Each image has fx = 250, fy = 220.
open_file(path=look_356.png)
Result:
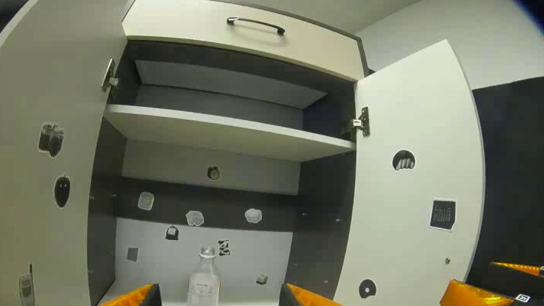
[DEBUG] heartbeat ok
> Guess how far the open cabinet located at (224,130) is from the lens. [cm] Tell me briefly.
That's 44.8 cm.
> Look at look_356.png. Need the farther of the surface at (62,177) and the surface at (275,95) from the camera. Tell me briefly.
The more distant is the surface at (275,95).
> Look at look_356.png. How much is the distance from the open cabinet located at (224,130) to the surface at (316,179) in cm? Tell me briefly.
28.4 cm
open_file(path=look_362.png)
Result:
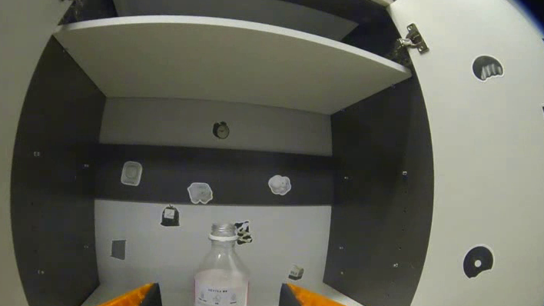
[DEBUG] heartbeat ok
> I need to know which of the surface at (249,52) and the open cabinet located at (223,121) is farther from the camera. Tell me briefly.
Looks like the open cabinet located at (223,121).
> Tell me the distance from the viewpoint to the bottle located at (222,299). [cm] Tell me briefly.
It's 18.3 cm away.
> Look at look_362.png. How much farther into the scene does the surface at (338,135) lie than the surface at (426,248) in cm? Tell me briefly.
25.9 cm, approximately.
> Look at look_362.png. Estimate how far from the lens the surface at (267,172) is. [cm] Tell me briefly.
The surface at (267,172) sits about 47.9 cm away.
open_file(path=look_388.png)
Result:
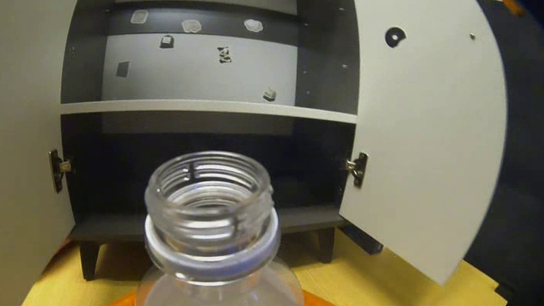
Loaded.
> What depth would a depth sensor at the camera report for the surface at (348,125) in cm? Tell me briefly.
I'd say 42.0 cm.
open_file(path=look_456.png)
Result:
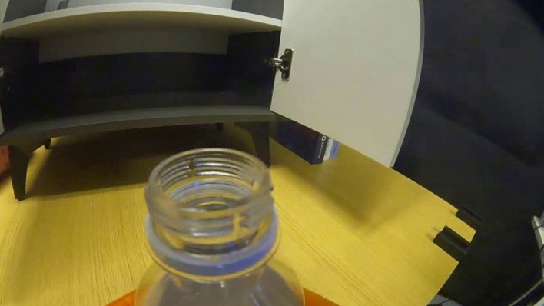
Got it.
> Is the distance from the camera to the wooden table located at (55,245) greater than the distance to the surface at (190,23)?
no
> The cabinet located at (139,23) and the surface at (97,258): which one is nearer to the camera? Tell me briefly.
The surface at (97,258) is the nearer one.
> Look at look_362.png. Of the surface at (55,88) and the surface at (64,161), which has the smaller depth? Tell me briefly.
The surface at (55,88) is closest.
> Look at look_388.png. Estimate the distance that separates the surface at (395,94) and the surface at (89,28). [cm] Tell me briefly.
Just about 52.9 cm.
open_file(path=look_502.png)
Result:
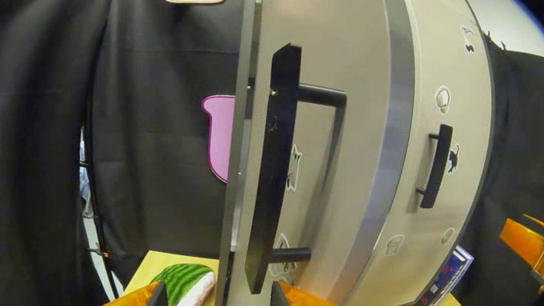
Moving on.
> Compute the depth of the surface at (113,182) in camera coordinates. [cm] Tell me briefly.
It's 56.9 cm away.
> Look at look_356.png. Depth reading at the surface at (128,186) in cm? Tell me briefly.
I'd say 53.6 cm.
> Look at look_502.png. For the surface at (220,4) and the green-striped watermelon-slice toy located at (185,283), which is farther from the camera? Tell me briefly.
The surface at (220,4) is the farther one.
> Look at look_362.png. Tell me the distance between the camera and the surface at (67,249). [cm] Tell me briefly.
The camera is 22.7 cm from the surface at (67,249).
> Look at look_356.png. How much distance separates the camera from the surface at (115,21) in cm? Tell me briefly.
26.9 cm or so.
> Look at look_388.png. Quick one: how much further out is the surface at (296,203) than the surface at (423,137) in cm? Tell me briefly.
About 16.4 cm.
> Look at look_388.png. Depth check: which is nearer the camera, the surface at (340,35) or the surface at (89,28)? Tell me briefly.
Going with the surface at (89,28).
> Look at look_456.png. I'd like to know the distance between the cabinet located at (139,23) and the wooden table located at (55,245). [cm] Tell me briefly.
About 43.2 cm, straight-line.
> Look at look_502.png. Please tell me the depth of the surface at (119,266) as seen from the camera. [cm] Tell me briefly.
Approximately 61.5 cm.
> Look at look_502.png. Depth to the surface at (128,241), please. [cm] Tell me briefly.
About 62.1 cm.
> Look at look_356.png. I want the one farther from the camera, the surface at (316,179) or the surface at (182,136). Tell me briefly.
the surface at (316,179)
